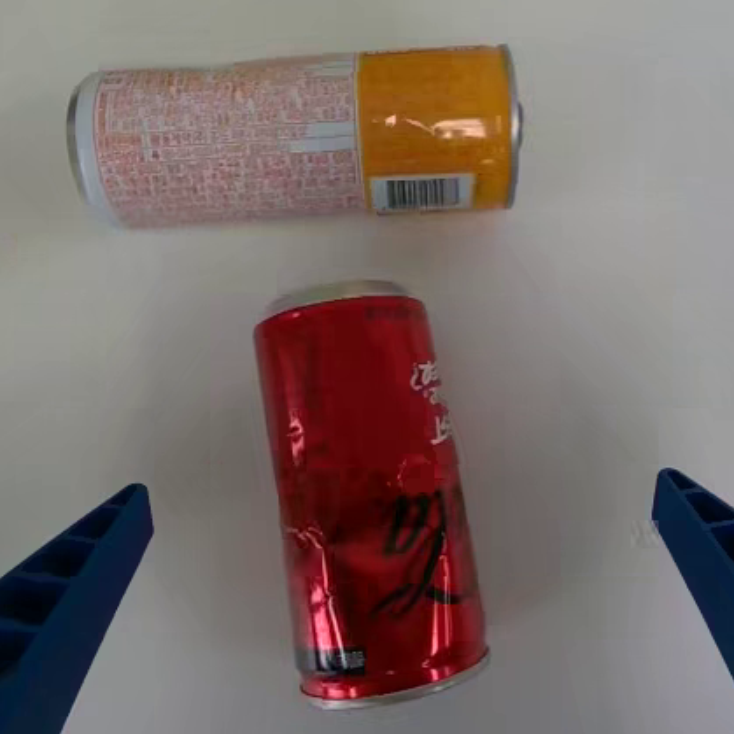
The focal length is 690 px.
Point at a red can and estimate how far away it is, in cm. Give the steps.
Location: (381, 570)
Edge pixels: (340, 286), (399, 697)
Apparent span = sqrt((399 - 340)**2 + (697 - 286)**2) = 415 px
True span ~ 10.2 cm
Depth = focal length * true span / apparent span = 690 * 10.2 / 415 = 17.0 cm
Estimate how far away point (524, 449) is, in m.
0.224
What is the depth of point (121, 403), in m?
0.232
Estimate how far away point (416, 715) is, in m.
0.205
